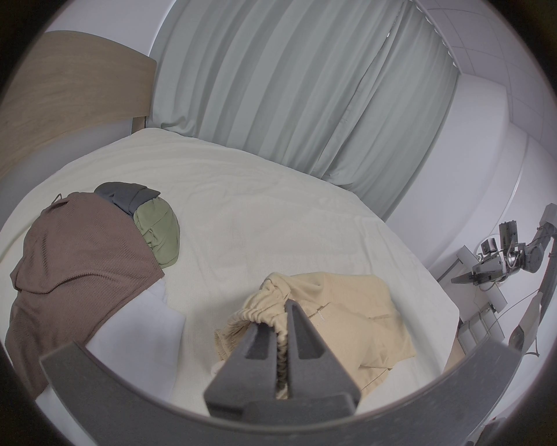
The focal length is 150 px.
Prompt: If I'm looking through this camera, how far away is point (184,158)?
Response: 548mm

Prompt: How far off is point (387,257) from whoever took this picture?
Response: 566mm

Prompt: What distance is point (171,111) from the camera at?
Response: 706mm

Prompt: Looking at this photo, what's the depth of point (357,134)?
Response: 1113mm

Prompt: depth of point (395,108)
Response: 955mm

